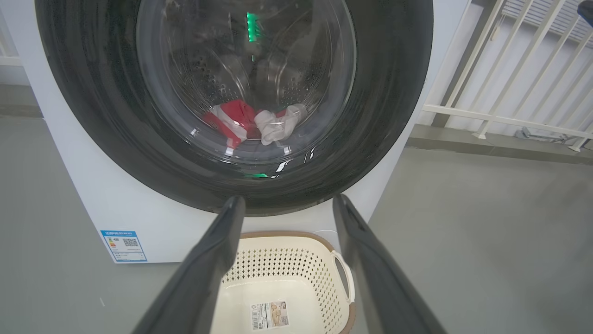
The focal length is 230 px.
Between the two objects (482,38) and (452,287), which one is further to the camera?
(482,38)

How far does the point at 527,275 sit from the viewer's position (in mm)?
710

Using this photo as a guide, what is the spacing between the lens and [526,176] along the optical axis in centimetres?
130.3

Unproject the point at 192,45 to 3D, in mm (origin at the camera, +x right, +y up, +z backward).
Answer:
(-168, 217, -361)

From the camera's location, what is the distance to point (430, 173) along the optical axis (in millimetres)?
1182

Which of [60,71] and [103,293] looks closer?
[60,71]

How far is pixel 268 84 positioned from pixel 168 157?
226 mm

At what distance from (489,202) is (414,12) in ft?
3.71

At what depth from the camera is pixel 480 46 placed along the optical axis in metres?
1.15

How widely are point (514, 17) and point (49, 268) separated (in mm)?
2051

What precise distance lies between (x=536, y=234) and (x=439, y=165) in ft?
1.71

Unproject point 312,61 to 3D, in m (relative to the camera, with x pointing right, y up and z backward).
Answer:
(0.028, 0.203, -0.388)

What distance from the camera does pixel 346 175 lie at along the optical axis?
39.9cm

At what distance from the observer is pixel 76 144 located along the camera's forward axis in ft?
1.13

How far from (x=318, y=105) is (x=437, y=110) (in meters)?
1.31

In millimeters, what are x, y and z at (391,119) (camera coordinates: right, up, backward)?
(148, 92, -351)

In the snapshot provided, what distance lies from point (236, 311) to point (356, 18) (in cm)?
59.4

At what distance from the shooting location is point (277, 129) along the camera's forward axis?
1.521 feet

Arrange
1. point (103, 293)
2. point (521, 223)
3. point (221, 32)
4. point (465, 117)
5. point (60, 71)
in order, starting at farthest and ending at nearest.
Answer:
point (465, 117) → point (521, 223) → point (103, 293) → point (221, 32) → point (60, 71)

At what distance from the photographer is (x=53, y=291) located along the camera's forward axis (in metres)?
0.47

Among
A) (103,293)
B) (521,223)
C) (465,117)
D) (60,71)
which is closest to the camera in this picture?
(60,71)

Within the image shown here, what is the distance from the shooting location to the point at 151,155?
0.34 metres

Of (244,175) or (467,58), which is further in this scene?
(467,58)
